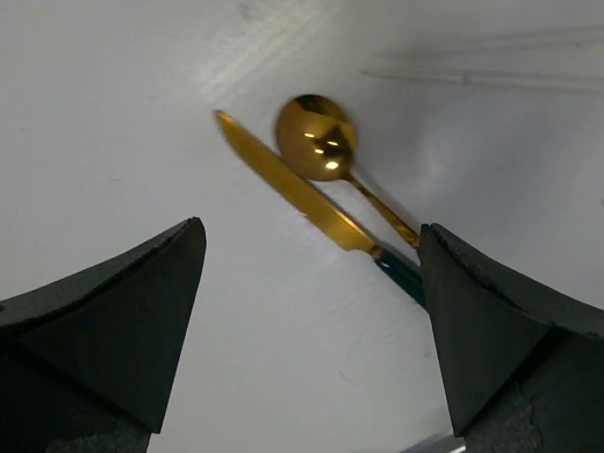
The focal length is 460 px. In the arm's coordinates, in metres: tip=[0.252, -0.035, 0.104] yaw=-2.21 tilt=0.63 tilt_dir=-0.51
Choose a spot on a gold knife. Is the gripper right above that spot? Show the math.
Gold knife: at (321, 211)
Where the gripper would land: (335, 164)
Offset right in the image ≈ -0.008 m
Offset up in the image ≈ -0.028 m
Image right, in the arm's axes = (cos(yaw), sin(yaw)) = (cos(-2.21), sin(-2.21)) = (-0.597, -0.803)
Image up, in the arm's axes = (-sin(yaw), cos(yaw)) = (0.803, -0.597)
Move = offset right * image right + offset up * image up = -0.008 * (-0.597, -0.803) + (-0.028) * (0.803, -0.597) = (-0.018, 0.023) m
Target = tip + move = (0.252, -0.035) + (-0.018, 0.023) = (0.234, -0.012) m
Length of the move = sqrt((-0.018)^2 + 0.023^2) = 0.029 m
Lined up (within 0.02 m)? 0.029 >= 0.02, so no
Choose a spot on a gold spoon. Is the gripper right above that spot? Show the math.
Gold spoon: at (315, 134)
Where the gripper would land: (335, 164)
Offset right in the image ≈ -0.011 m
Offset up in the image ≈ 0.016 m
Image right, in the arm's axes = (cos(yaw), sin(yaw)) = (cos(-2.21), sin(-2.21)) = (-0.597, -0.803)
Image up, in the arm's axes = (-sin(yaw), cos(yaw)) = (0.803, -0.597)
Move = offset right * image right + offset up * image up = -0.011 * (-0.597, -0.803) + 0.016 * (0.803, -0.597) = (0.019, -0.001) m
Target = tip + move = (0.252, -0.035) + (0.019, -0.001) = (0.271, -0.036) m
Length of the move = sqrt(0.019^2 + (-0.001)^2) = 0.019 m
Lined up (within 0.02 m)? 0.019 < 0.02, so yes
